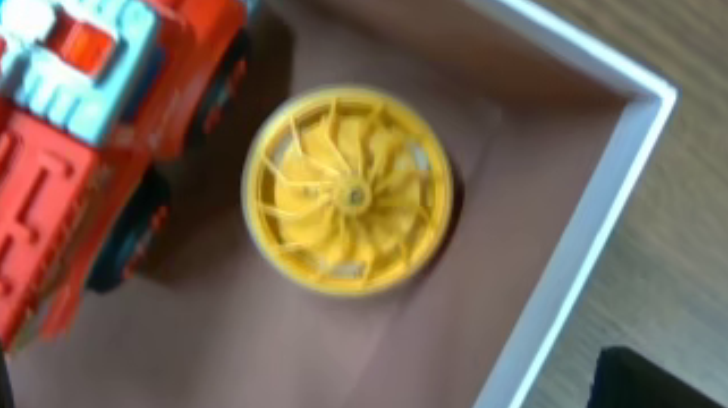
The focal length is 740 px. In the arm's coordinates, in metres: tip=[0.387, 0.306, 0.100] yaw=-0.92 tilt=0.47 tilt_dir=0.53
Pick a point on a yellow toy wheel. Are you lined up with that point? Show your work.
Yellow toy wheel: at (348, 166)
Going straight down, the gripper lands at: (294, 261)
Gap right in the image ≈ 0.013 m
Gap up in the image ≈ 0.023 m
Image right, in the arm's axes = (cos(yaw), sin(yaw)) = (cos(-0.92), sin(-0.92)) = (0.606, -0.796)
Image up, in the arm's axes = (-sin(yaw), cos(yaw)) = (0.796, 0.606)
Move = gap right * image right + gap up * image up = 0.013 * (0.606, -0.796) + 0.023 * (0.796, 0.606) = (0.026, 0.004) m
Goal = tip + move = (0.387, 0.306) + (0.026, 0.004) = (0.413, 0.310) m
Length of the move = sqrt(0.026^2 + 0.004^2) = 0.026 m
Lined up (within 0.02 m)? 0.026 >= 0.02, so no
